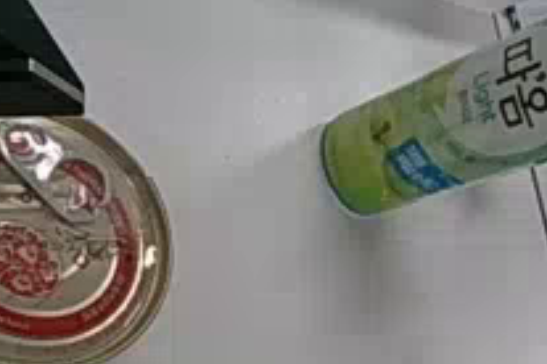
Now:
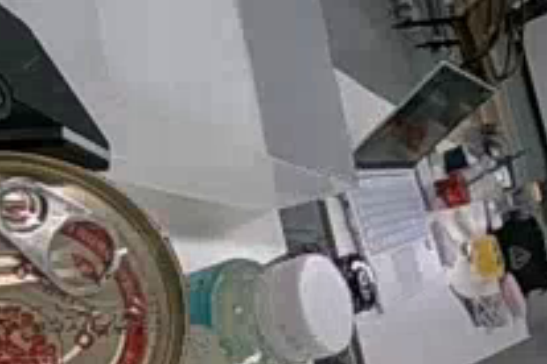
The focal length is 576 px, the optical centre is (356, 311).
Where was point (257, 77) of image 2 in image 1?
out of view
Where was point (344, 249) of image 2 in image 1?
hidden
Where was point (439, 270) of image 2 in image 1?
out of view
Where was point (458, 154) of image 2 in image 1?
out of view
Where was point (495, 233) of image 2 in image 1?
out of view
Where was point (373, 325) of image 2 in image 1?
out of view
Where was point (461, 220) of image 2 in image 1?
out of view
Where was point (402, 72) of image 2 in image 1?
out of view
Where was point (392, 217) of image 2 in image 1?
out of view
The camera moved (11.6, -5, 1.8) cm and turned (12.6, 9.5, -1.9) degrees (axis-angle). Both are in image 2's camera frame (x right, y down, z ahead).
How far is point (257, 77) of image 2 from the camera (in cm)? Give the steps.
In image 1: out of view, so can't triangulate
Depth by eye: about 54.9 cm
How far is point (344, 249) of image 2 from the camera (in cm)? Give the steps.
In image 1: hidden, so can't triangulate
Depth by eye: about 88.7 cm
